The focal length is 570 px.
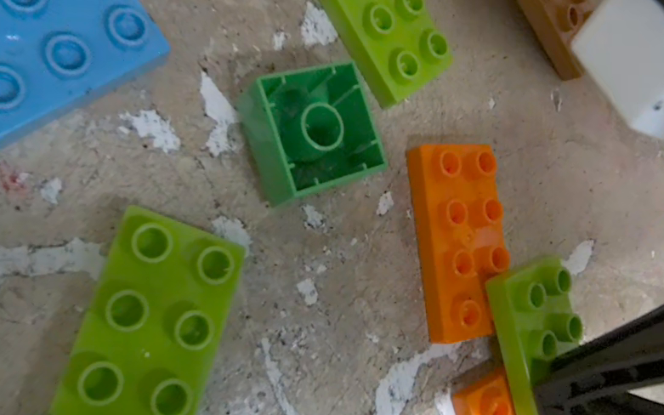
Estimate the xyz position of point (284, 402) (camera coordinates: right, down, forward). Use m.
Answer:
(-0.013, 0.053, 0.168)

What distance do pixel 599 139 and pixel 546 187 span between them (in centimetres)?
4.4

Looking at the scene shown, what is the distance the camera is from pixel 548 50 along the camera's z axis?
9.16 inches

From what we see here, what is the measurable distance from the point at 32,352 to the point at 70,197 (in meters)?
0.036

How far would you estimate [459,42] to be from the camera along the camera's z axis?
220 millimetres

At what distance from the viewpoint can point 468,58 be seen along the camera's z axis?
220mm

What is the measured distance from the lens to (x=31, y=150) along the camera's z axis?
6.03 inches

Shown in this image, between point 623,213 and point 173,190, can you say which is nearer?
point 173,190

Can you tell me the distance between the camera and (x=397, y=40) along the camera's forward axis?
0.194 metres

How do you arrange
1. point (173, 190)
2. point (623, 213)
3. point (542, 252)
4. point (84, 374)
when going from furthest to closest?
point (623, 213), point (542, 252), point (173, 190), point (84, 374)

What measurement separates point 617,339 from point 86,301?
0.146 m

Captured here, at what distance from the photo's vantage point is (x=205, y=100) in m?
0.173

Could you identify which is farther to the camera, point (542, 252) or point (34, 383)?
point (542, 252)

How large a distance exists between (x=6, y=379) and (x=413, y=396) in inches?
4.41

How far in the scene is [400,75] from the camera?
188 mm

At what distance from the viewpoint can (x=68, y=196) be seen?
0.155m

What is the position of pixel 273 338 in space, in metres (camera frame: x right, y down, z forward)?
(-0.016, 0.036, 0.170)

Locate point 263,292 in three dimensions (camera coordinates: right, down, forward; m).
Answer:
(-0.019, 0.023, 0.171)

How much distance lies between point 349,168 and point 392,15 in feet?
0.171

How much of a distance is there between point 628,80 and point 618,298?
5.86 inches

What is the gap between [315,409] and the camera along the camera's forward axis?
17.2cm

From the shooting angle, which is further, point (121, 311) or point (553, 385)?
point (553, 385)

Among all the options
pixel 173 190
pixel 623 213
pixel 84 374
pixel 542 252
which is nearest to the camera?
pixel 84 374
